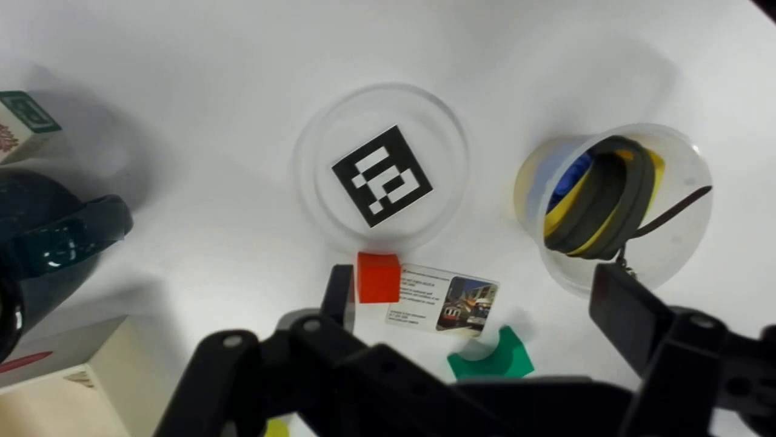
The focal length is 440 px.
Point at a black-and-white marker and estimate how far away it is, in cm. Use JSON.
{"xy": [381, 175], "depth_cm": 32.4}
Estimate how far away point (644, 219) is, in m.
0.295
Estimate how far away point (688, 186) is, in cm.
28.0
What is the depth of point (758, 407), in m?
0.113
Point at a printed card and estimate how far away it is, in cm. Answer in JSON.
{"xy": [419, 297], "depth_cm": 35.9}
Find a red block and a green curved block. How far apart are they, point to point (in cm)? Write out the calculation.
Red block: pixel (379, 278), depth ≈ 31.7 cm
Green curved block: pixel (499, 362), depth ≈ 37.0 cm
Offset across the image ≈ 12.5 cm
Depth offset = 37.0 − 31.7 = 5.3 cm
Distance = √(offset across the image² + depth offset²) = √(12.5² + 5.3²) = 13.6 cm
